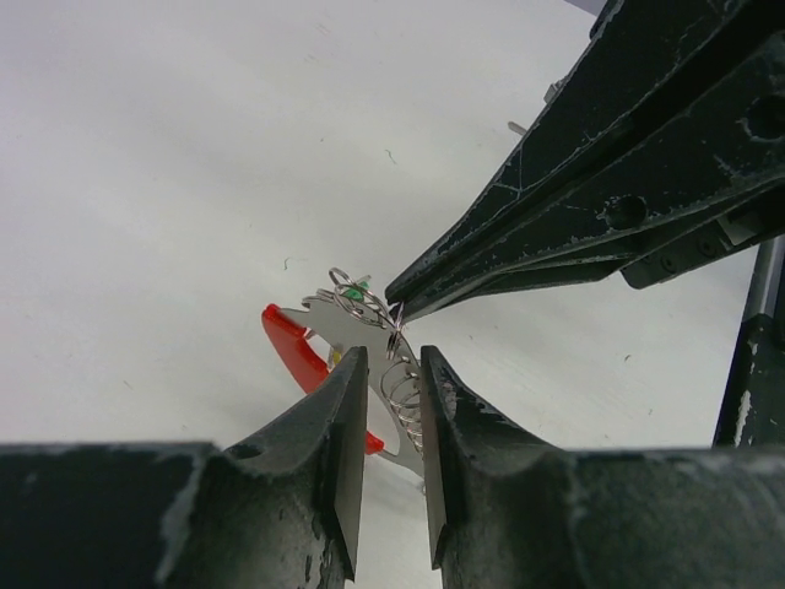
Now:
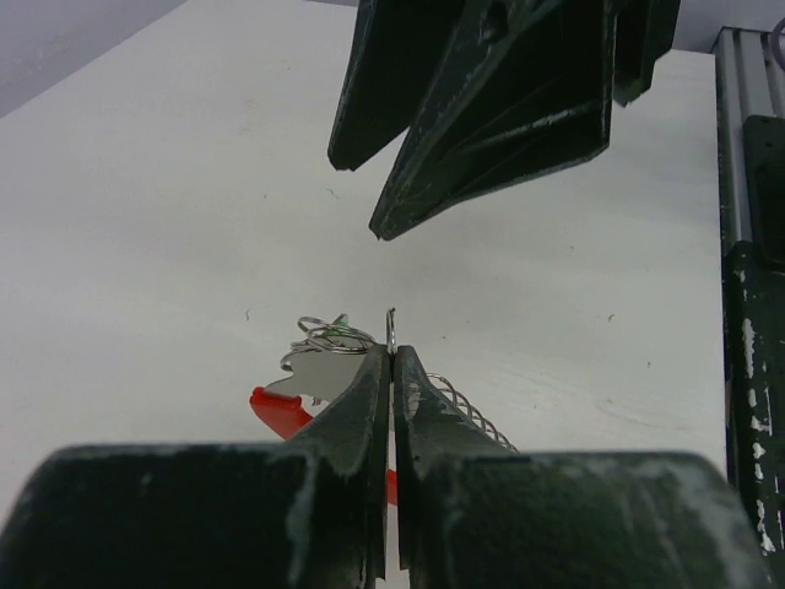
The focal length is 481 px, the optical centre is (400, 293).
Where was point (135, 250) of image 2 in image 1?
[181, 163]
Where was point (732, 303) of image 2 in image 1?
[739, 370]
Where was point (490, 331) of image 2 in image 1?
[514, 341]
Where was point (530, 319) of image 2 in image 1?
[554, 339]
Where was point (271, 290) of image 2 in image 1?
[313, 243]
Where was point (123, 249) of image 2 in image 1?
[169, 158]
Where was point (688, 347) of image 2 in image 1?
[689, 404]
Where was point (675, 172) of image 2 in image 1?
hidden
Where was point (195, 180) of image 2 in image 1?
[253, 101]
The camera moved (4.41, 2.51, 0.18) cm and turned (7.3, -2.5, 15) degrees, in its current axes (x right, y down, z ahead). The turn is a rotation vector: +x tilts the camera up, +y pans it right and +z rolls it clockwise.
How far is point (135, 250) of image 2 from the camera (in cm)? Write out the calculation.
Match in image 1: (181, 163)
Lens distortion: small
With the camera's turn undone = (181, 163) rotated by (-7.3, 2.5, -15) degrees = (192, 284)
Shift in x = 192 - 135 = 57 px
Pixels from centre = 192 - 400 = -208 px
Depth = (focal length · move right - pixels from centre · move ahead) / shift = (481 · 4.41 - (-208) · 0.18) / 57 = (2121.21 - (-37.44)) / 57 = 2158.65 / 57 = 37.9 cm
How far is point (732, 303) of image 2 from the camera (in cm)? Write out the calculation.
Match in image 1: (739, 370)
Lens distortion: small
With the camera's turn undone = (739, 370) rotated by (-7.3, 2.5, -15) degrees = (795, 338)
Shift in x = 795 - 732 = 63 px
Pixels from centre = 795 - 400 = 395 px
Depth = (focal length · move right - pixels from centre · move ahead) / shift = (481 · 4.41 - 395 · 0.18) / 63 = (2121.21 - 71.1) / 63 = 2050.11 / 63 = 32.5 cm
